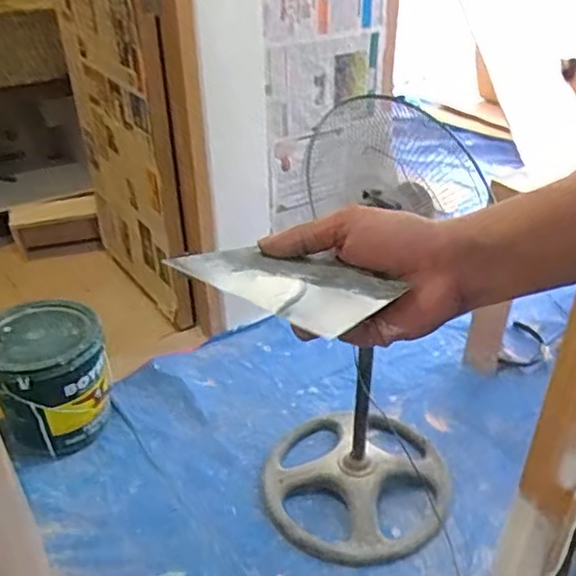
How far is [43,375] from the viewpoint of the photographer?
1.513 metres

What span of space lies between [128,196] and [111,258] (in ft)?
1.457

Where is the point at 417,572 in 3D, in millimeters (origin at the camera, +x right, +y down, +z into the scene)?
(295, 652, 1391)

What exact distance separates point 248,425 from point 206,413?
5.04 inches

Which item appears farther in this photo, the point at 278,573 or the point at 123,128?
the point at 123,128

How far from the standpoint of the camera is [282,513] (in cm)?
153.5

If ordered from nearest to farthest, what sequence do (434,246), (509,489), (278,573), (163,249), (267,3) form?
1. (434,246)
2. (278,573)
3. (509,489)
4. (267,3)
5. (163,249)

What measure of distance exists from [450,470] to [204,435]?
2.270 feet

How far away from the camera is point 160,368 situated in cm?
195.4

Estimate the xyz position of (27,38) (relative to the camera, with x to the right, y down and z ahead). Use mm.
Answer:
(-917, -877, 2376)

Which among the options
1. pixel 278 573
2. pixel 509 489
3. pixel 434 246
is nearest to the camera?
pixel 434 246

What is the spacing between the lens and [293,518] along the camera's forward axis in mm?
1520

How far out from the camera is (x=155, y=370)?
1947mm

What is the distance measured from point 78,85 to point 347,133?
2.940 feet

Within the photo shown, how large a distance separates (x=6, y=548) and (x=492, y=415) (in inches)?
51.29

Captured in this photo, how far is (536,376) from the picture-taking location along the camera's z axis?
1.897 meters

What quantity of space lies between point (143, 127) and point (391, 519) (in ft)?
4.216

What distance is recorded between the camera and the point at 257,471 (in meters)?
1.640

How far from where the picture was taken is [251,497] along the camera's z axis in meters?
1.576

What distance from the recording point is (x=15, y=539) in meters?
1.437

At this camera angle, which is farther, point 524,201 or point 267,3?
point 267,3

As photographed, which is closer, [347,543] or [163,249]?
[347,543]

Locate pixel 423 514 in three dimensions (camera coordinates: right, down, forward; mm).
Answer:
(335, 560, 1508)
